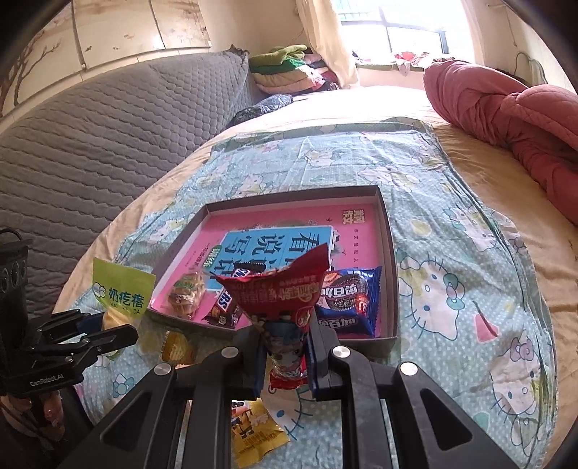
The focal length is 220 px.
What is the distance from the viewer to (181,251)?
33.1cm

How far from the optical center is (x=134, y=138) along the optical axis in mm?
610

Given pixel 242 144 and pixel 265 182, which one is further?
pixel 242 144

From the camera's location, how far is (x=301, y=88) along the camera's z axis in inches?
55.64

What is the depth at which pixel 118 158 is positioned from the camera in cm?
56.1

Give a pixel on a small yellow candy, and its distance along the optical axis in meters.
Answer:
(179,348), 0.190 meters

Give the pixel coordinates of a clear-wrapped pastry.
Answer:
(186,294)

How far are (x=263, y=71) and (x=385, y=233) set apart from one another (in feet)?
6.120

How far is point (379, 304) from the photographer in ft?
0.611

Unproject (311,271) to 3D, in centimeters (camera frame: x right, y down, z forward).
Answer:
(0.8, 0.6, 7.0)

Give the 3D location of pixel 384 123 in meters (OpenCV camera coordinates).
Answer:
(0.291, -0.383, 0.531)

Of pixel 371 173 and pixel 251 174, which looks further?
pixel 251 174

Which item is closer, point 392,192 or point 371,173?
point 392,192

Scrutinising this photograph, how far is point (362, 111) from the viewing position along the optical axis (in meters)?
0.714

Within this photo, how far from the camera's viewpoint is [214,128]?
1.015m

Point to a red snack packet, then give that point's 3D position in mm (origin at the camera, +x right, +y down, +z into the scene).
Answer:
(282, 292), at (-1, 13, 73)

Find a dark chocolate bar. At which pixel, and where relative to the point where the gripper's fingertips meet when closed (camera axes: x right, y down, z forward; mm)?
(224,310), offset (-64, 23, 86)

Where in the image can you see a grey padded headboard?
(90, 144)

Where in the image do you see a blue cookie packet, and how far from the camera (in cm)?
(352, 299), 17.6 cm

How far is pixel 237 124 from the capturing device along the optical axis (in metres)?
1.077

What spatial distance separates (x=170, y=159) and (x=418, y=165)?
88.5cm

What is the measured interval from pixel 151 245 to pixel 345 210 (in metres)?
0.357

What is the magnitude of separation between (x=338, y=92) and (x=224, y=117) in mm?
815
